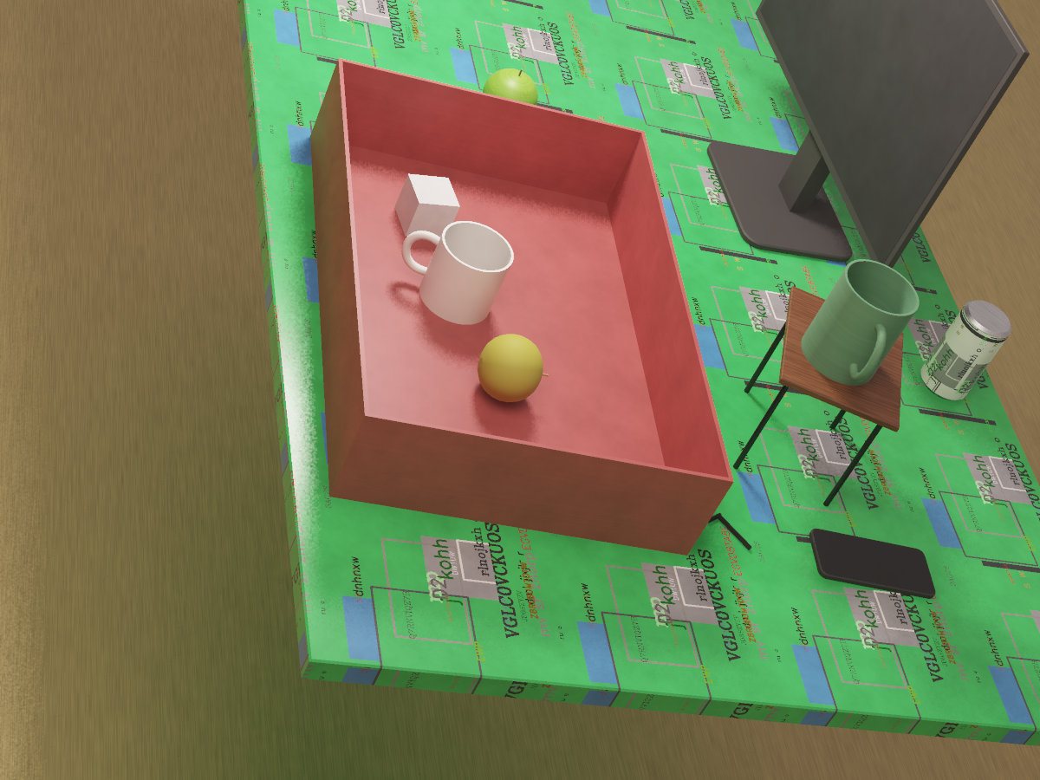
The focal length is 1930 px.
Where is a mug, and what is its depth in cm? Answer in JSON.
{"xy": [462, 270], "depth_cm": 216.5}
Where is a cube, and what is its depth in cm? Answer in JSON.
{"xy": [426, 204], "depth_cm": 226.8}
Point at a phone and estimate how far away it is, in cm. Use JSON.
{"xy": [871, 563], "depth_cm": 216.6}
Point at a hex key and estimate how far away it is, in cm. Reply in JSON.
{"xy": [731, 529], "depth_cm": 213.0}
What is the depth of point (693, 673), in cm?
195.8
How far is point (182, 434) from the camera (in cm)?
293.4
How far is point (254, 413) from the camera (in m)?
3.02
